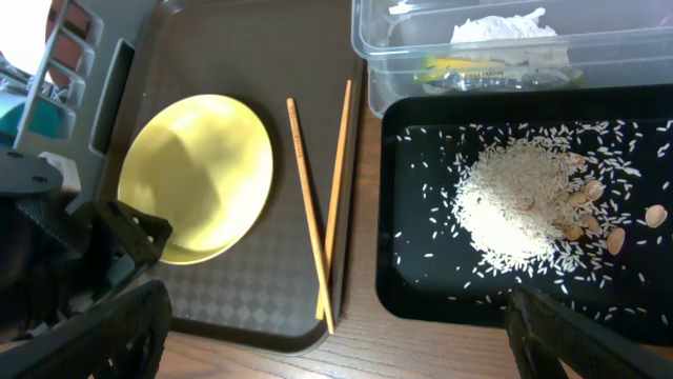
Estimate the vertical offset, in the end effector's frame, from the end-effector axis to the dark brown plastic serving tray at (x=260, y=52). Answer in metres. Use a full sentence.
The up/down offset of the dark brown plastic serving tray at (x=260, y=52) from the tool axis, in the tool frame, is 0.050 metres up.
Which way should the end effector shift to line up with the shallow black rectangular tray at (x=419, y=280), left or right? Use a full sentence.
To grasp the shallow black rectangular tray at (x=419, y=280), the jaws have to slide right.
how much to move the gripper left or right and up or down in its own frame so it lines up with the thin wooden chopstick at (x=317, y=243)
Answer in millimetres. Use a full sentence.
Aligning the claw with the thin wooden chopstick at (x=317, y=243) in the gripper's own frame takes 17 millimetres to the left and 110 millimetres down.
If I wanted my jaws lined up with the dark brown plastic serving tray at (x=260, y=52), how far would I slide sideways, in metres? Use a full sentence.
The lateral offset of the dark brown plastic serving tray at (x=260, y=52) from the gripper fingertips is 0.089 metres to the left.
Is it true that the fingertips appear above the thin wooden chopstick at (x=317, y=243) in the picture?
No.
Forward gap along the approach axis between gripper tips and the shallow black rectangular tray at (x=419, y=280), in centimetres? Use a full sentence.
The forward distance from the fingertips along the gripper's axis to the shallow black rectangular tray at (x=419, y=280) is 16.6 centimetres.
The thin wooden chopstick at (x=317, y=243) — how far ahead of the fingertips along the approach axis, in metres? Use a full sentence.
Only counting the approach direction, the thin wooden chopstick at (x=317, y=243) is forward of the fingertip plane by 0.200 metres.
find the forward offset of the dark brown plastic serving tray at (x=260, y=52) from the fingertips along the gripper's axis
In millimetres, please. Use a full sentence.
Counting only the direction the gripper points, the dark brown plastic serving tray at (x=260, y=52) is ahead of the jaw tips by 362 millimetres.
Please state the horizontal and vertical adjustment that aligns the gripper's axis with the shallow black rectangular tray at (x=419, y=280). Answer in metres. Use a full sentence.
The in-plane displacement from the gripper axis to the shallow black rectangular tray at (x=419, y=280) amounts to 0.074 metres to the right and 0.126 metres down.
